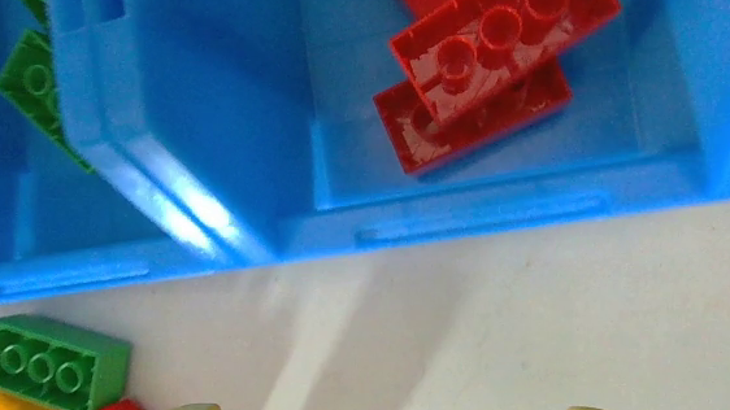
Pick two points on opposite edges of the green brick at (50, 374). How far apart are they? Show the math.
True size ≈ 3.7 cm
Edges: (42, 404), (66, 324)
Size in the image = √((66 − 42)² + (404 − 324)²) = 84 px
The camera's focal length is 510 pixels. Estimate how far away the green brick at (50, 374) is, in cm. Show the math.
Depth = focal length × true size ÷ size in the image = 510 × 3.7 ÷ 84 = 22.5 cm
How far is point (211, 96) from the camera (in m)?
0.14
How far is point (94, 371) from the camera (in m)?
0.23
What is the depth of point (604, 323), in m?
0.20
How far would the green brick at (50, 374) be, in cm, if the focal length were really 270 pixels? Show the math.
Depth = focal length × true size ÷ size in the image = 270 × 3.7 ÷ 84 = 11.9 cm
